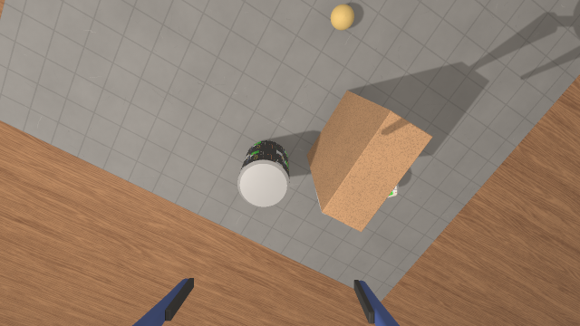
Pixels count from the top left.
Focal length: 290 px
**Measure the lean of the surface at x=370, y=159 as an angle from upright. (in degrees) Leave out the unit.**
90

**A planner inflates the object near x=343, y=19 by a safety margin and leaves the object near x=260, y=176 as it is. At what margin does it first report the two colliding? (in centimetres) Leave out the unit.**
19.8

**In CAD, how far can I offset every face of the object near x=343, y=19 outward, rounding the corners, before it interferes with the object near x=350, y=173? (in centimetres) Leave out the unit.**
8.9

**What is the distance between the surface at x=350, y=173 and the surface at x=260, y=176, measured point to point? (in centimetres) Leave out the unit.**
14.3

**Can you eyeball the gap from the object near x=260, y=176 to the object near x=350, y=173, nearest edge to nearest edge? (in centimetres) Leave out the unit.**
3.3

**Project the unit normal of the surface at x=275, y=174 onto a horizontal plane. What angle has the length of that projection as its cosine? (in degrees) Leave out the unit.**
89

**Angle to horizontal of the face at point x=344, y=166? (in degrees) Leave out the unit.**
90

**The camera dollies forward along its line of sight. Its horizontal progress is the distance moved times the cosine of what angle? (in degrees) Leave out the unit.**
70

